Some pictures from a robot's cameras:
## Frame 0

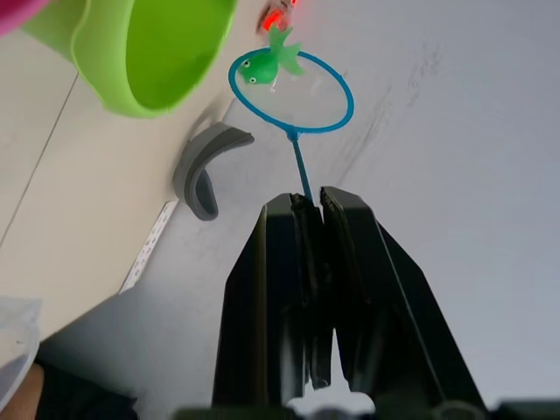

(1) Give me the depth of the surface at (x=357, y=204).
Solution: About 7.6 centimeters.
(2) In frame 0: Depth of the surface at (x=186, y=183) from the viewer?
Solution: I'd say 58.0 centimeters.
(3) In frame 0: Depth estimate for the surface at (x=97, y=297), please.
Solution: It's roughly 60.9 centimeters from the lens.
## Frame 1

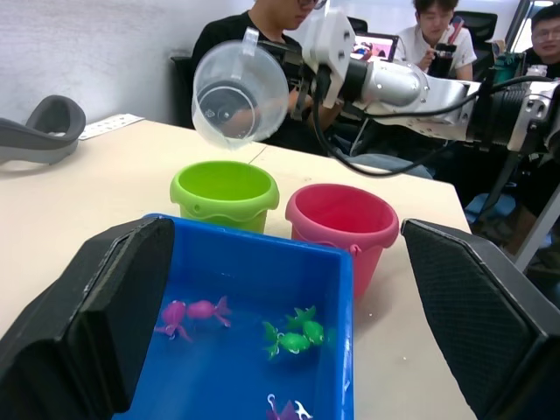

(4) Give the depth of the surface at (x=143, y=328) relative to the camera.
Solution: 7.5 centimeters or so.
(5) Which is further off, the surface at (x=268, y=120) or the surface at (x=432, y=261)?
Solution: The farther one is the surface at (x=268, y=120).
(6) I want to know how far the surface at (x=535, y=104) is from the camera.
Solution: About 32.1 centimeters from the camera.
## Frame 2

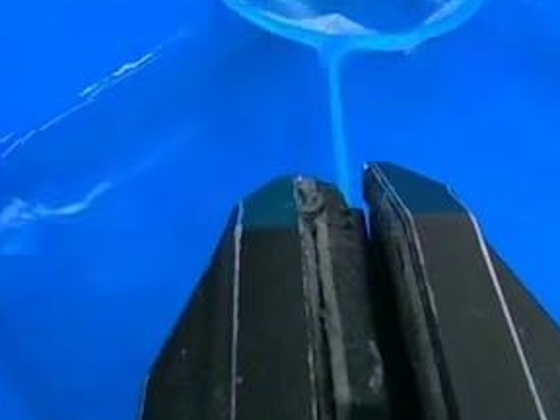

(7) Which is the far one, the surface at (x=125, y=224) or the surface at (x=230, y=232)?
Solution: The surface at (x=125, y=224), it's more distant.
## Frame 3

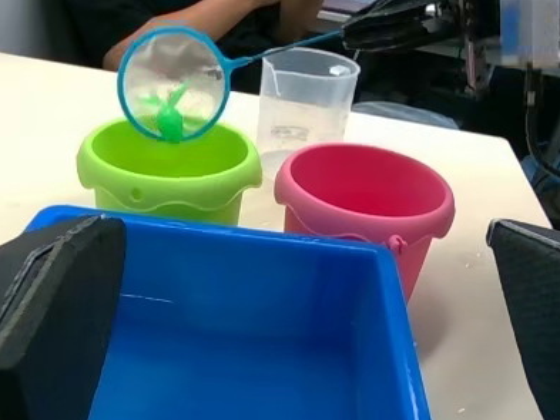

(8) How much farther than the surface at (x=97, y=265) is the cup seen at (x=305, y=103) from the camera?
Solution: I'd say 46.0 centimeters.
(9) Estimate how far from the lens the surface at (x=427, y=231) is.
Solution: Looks like 33.3 centimeters.
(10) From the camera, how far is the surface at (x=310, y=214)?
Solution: It's about 34.0 centimeters away.
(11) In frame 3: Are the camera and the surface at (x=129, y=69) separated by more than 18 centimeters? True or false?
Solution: true
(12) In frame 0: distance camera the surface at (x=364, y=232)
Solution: Approximately 6.8 centimeters.
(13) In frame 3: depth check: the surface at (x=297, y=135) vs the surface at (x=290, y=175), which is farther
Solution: The surface at (x=297, y=135) sits farther back.
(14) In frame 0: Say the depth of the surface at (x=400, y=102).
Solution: That's 66.2 centimeters.
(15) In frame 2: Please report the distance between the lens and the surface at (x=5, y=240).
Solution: 22.3 centimeters, roughly.
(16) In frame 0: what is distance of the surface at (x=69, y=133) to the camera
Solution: 29.3 centimeters, roughly.
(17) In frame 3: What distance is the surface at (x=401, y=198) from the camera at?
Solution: I'd estimate 41.5 centimeters.
